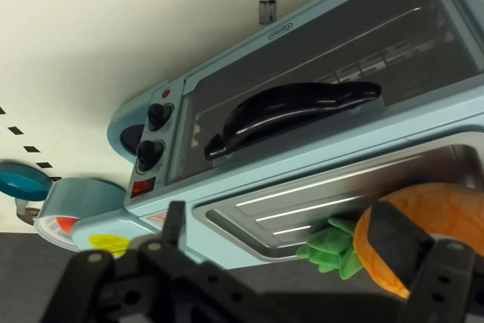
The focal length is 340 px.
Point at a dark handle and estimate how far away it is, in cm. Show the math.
Location: (289, 105)
Endpoints: (280, 86), (294, 127)
Size in pixels = sqrt((294 - 280)**2 + (127 - 86)**2) = 43 px
Real size ~ 3.3 cm
Depth = focal length * real size / size in pixels = 340 * 3.3 / 43 = 26.1 cm
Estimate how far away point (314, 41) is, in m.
0.314
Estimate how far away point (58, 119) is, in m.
0.565
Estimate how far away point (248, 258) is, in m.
0.412
